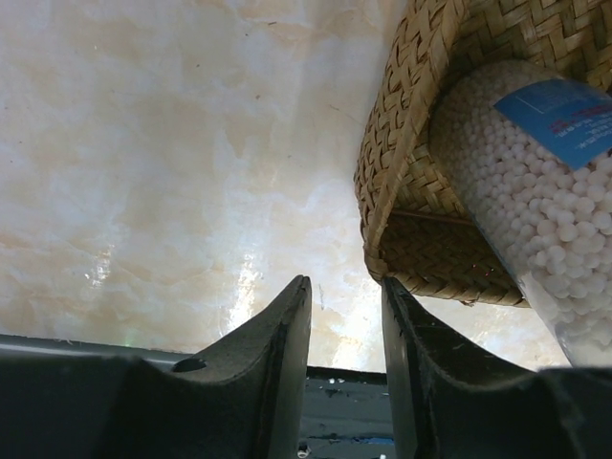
* **viewer distance to the surface at (392, 90):** 147 mm
* **the surface at (178, 320) depth (from camera):** 240 mm
* **camera depth of the surface at (242, 113):** 175 mm
* **the surface at (316, 172) depth:** 190 mm
